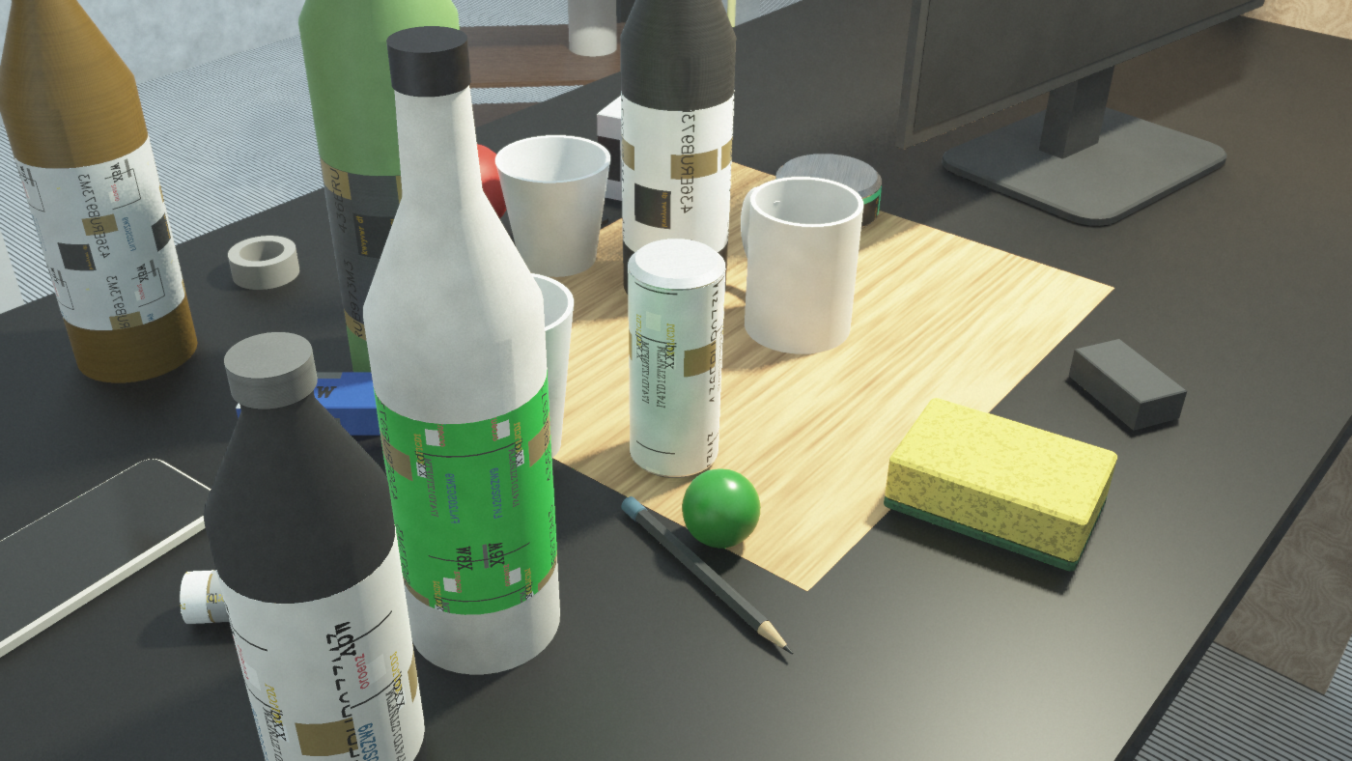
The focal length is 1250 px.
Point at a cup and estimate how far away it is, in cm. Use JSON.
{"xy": [554, 208], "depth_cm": 89.0}
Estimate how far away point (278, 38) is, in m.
3.997
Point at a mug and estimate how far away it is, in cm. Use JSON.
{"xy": [801, 263], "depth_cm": 80.9}
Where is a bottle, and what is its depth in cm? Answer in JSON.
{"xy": [311, 570], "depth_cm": 45.7}
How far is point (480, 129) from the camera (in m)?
1.160
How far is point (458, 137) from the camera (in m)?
0.481
